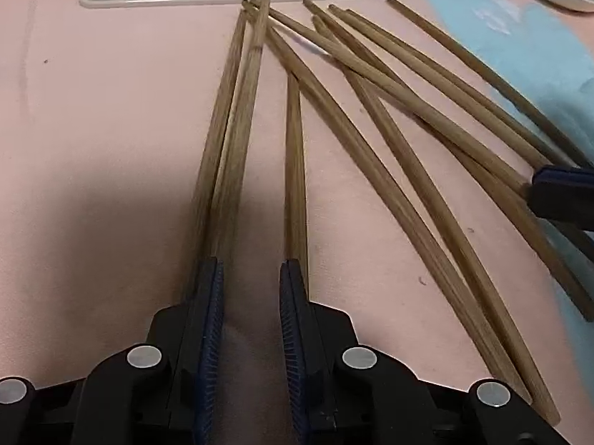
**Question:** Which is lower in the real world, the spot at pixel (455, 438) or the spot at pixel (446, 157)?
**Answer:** It's the spot at pixel (446, 157).

